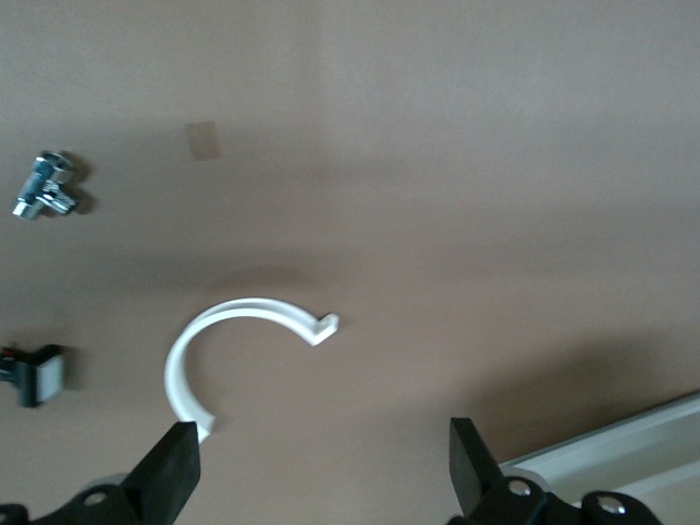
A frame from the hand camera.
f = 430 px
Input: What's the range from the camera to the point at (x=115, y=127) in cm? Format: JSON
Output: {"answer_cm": 33.6}
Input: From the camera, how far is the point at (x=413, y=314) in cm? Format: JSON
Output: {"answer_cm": 41.2}
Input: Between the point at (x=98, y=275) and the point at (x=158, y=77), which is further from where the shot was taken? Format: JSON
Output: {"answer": "point at (x=98, y=275)"}
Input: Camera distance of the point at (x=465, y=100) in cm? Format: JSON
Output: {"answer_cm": 34.6}
